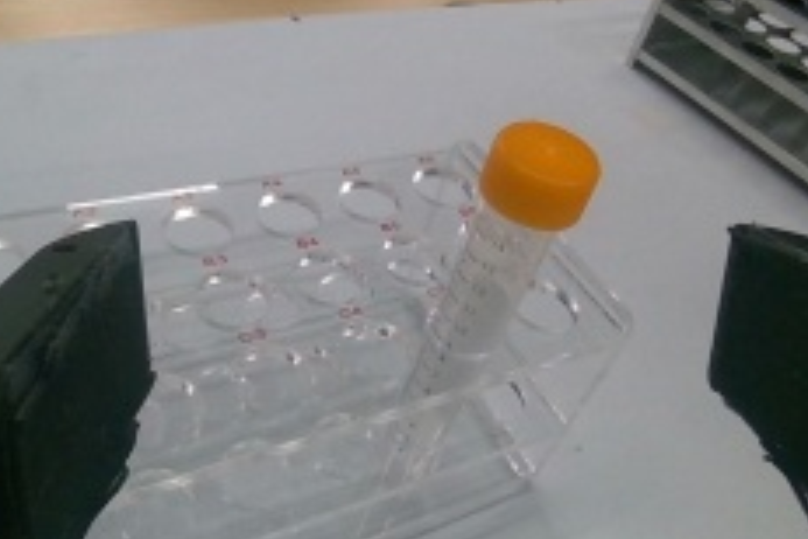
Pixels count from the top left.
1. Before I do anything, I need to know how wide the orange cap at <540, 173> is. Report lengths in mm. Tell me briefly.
The true width of the orange cap at <540, 173> is 20 millimeters.
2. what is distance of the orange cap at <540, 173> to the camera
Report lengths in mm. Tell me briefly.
From the lens, the orange cap at <540, 173> is about 137 millimeters away.
